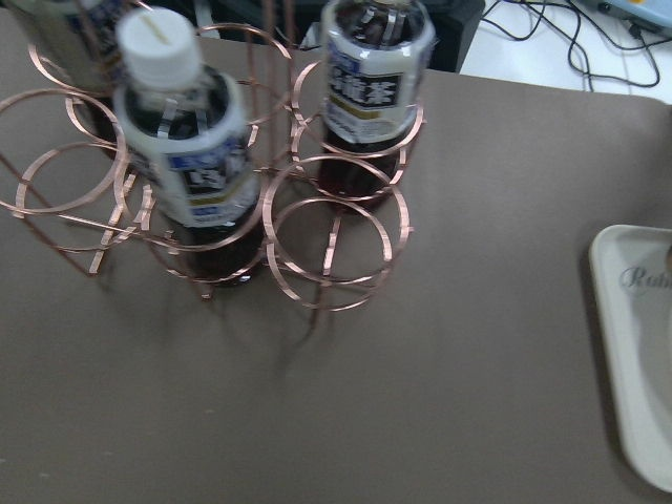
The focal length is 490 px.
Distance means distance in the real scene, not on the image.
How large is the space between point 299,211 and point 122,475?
0.775 feet

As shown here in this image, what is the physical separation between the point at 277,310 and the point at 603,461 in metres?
0.275

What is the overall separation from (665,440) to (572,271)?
148 mm

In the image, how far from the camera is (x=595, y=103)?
1.639ft

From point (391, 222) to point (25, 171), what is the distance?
1.017ft

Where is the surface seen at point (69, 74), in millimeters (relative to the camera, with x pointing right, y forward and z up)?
(-160, 293, 109)

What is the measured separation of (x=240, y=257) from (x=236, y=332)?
70 millimetres

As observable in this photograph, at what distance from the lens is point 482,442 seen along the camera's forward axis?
36.7 cm

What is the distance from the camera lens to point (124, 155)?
11.46 inches

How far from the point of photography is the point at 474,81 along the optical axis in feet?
1.617

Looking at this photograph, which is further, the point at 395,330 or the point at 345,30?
the point at 395,330

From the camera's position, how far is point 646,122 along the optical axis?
498 mm

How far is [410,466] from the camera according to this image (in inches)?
14.00

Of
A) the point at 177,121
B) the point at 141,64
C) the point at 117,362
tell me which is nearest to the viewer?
the point at 141,64

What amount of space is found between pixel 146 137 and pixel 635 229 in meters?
0.418

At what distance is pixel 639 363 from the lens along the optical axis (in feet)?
1.316

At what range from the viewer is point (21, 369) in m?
0.351

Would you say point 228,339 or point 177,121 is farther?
point 228,339

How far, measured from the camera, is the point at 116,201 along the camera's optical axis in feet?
1.328

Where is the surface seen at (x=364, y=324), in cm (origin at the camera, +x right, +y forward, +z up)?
(2.3, 39.0, -5.6)

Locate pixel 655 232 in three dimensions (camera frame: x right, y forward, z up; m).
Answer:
(0.290, 0.443, 0.020)

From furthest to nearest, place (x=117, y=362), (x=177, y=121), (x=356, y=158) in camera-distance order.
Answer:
(x=117, y=362)
(x=356, y=158)
(x=177, y=121)

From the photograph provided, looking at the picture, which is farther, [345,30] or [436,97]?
[436,97]
